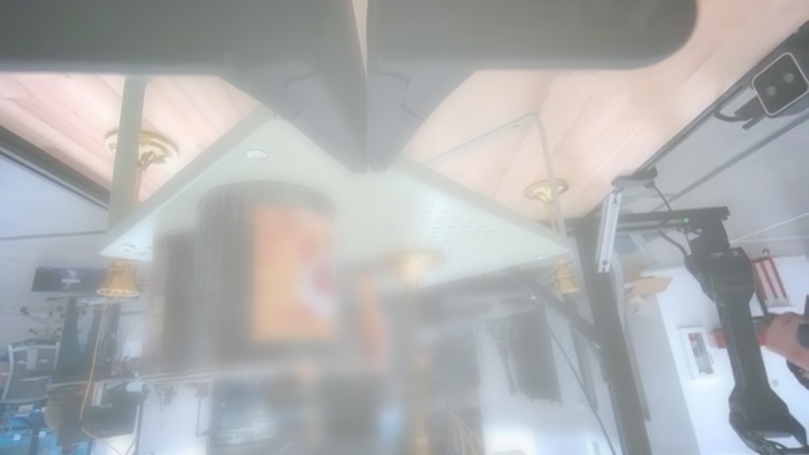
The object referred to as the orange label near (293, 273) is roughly 6.4 cm long.
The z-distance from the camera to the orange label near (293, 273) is 19.7 cm.
